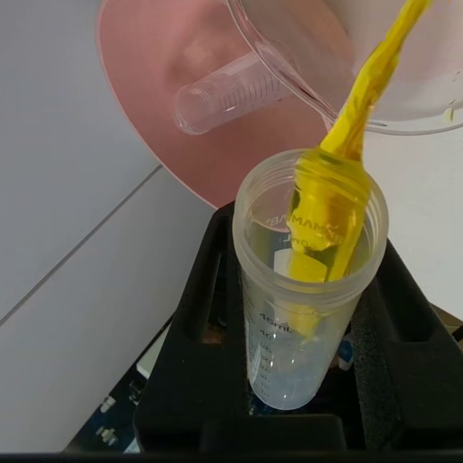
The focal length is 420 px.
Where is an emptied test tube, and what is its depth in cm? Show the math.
Pixel: (240, 87)
Opposite edges: (216, 70), (237, 117)
Size in the image = sqrt((237 - 216)^2 + (117 - 70)^2) = 51 px
True size ≈ 2.9 cm
Depth = focal length * true size / size in the image = 420 * 2.9 / 51 = 23.9 cm
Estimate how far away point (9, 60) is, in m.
0.247
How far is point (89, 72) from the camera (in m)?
0.301
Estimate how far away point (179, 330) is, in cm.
8.1
